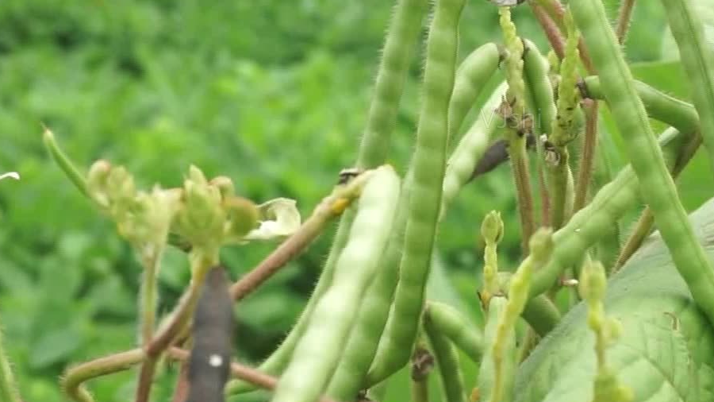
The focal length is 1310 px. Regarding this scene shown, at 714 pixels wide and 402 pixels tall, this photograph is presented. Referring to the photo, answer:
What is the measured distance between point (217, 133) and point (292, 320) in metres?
0.55

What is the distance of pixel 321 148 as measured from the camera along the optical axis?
7.18 ft

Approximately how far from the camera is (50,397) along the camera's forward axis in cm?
163

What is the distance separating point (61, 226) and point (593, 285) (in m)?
1.95

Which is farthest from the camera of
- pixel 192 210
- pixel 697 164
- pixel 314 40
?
pixel 314 40

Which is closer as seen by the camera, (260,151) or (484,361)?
(484,361)

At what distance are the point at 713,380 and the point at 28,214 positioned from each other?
1.89 meters

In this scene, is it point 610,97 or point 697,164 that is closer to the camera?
point 610,97

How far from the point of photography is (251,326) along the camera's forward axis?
1.93 meters

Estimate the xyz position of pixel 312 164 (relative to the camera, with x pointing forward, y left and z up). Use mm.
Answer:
(2154, 70, 60)

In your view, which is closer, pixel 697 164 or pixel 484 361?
pixel 484 361

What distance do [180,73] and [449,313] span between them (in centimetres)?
267

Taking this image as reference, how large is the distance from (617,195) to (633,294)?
29 mm

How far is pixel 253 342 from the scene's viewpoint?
6.39 feet

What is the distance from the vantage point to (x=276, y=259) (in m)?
0.29

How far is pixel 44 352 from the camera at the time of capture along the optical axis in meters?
1.78

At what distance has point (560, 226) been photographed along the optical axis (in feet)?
1.35

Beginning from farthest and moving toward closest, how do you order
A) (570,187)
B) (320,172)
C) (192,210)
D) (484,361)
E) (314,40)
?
(314,40) > (320,172) > (570,187) > (484,361) > (192,210)

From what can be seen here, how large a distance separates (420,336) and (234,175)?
70.6 inches

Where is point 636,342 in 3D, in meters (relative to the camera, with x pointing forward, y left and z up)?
(0.34, -0.07, -0.04)

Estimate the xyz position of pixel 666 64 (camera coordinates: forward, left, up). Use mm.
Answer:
(547, -132, 58)

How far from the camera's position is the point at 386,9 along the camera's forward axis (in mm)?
3534

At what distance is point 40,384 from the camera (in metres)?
1.66
